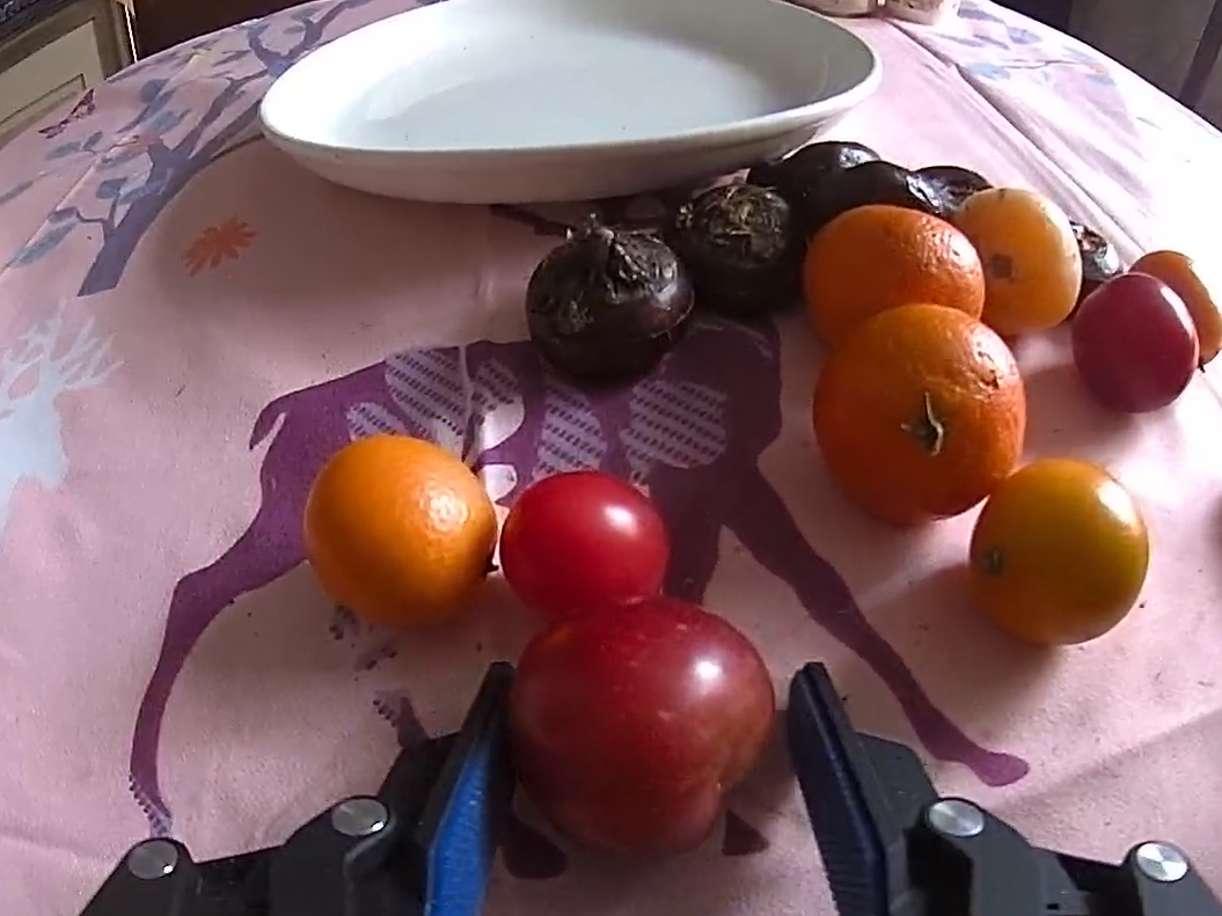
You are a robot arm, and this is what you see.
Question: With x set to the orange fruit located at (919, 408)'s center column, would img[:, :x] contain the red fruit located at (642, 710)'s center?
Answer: yes

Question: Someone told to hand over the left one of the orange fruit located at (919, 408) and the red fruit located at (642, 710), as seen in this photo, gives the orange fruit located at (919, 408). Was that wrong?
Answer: yes

